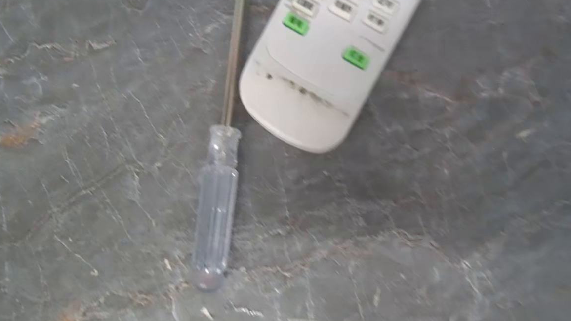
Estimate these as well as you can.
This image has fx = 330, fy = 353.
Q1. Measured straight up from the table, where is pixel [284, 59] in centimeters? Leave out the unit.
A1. 1.8

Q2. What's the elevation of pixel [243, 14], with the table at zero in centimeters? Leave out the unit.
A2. 0.0

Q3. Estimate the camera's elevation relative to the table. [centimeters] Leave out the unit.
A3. 16.7

